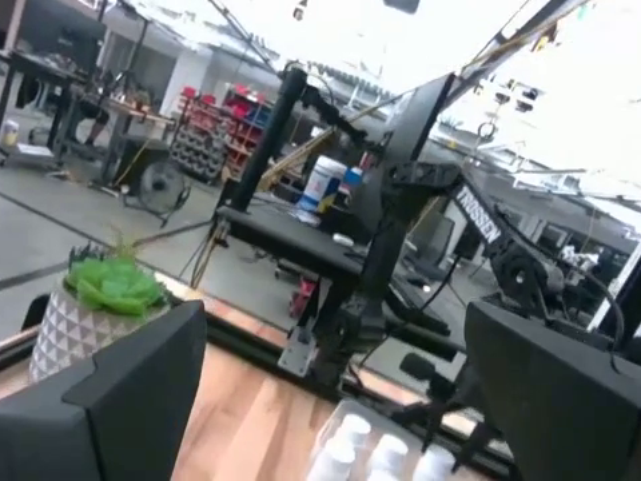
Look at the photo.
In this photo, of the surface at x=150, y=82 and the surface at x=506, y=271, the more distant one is the surface at x=150, y=82.
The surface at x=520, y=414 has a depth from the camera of nine centimetres.
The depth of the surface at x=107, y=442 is six centimetres.
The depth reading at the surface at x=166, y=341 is eight centimetres.
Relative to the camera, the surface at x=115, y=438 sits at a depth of six centimetres.
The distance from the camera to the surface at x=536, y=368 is eight centimetres.
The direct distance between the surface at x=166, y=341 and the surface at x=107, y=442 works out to two centimetres.
